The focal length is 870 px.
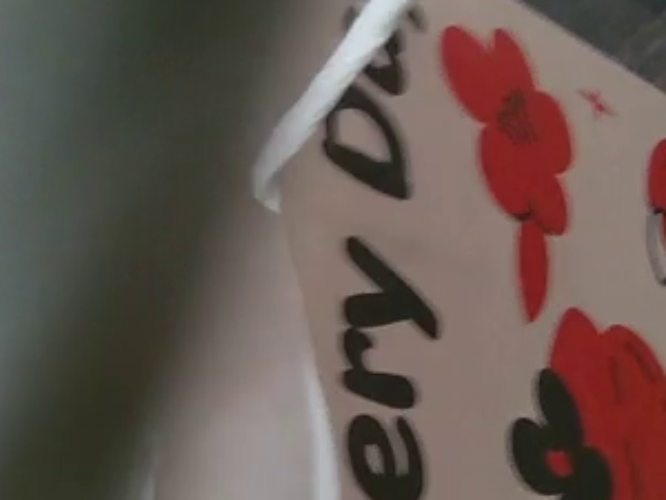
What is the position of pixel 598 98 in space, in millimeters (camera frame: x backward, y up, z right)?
(-200, 34, 60)

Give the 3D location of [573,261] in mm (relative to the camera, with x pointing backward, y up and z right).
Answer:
(-167, -2, 46)

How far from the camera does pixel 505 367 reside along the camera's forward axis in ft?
0.46

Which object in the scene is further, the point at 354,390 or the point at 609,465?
the point at 609,465

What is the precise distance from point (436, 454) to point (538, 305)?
0.04 meters

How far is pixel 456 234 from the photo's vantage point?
0.14 m

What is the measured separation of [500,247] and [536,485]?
0.138 ft

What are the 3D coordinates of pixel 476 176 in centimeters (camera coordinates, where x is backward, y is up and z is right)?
(-15.6, 1.3, 2.5)

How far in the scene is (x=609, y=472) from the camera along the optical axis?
0.15 m

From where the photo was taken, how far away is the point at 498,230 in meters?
0.15

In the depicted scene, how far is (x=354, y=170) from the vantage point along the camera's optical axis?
0.435ft

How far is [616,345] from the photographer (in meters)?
0.17

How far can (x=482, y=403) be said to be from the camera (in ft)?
0.43

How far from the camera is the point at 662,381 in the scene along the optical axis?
173 mm

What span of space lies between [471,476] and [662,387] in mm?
67

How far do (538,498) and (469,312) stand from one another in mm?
31

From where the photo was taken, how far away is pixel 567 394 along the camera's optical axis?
0.15 m

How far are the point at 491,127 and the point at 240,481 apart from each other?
9.0 cm

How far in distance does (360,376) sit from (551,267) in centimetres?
6.0
